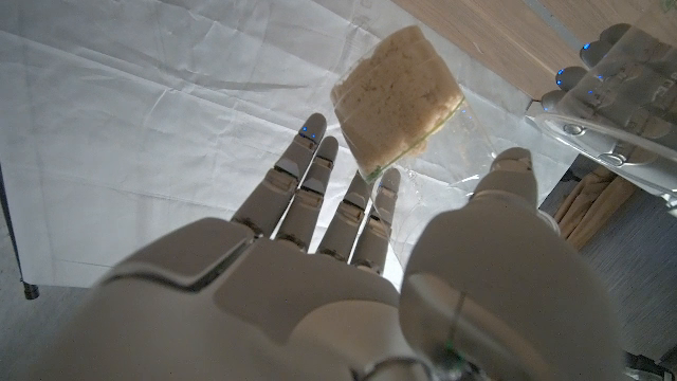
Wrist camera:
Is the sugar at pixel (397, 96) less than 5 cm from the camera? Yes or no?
no

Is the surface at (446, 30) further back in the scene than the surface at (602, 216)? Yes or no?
no

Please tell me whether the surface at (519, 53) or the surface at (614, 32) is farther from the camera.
the surface at (519, 53)

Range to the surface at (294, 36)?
50.1 cm

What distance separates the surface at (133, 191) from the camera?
55.5 cm

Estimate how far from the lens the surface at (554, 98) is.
16.7 cm

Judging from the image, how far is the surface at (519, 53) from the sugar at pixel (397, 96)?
56.2 cm

